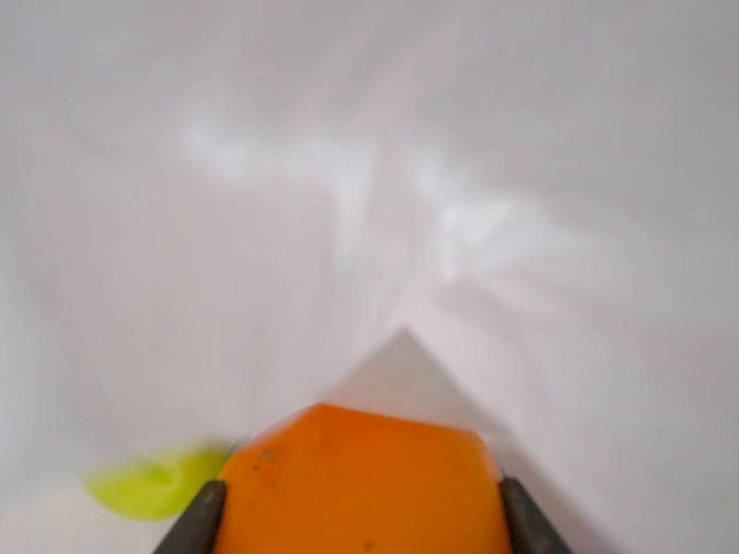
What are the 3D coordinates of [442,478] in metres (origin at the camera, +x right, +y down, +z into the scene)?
(0.013, 0.035, 0.088)

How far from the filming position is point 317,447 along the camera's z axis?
0.296 ft

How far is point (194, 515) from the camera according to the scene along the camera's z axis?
0.273 ft

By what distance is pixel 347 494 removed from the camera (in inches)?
3.28

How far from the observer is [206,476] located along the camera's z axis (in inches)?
5.71

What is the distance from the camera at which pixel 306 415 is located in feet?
0.324

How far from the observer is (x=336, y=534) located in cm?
7.8

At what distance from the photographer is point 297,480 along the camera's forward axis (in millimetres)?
85

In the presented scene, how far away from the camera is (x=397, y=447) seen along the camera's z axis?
3.62 inches

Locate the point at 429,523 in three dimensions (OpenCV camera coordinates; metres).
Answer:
(0.010, 0.039, 0.081)

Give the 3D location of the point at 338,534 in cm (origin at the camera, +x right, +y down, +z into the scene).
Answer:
(-0.5, 4.0, 7.8)

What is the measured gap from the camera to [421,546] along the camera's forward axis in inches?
3.07
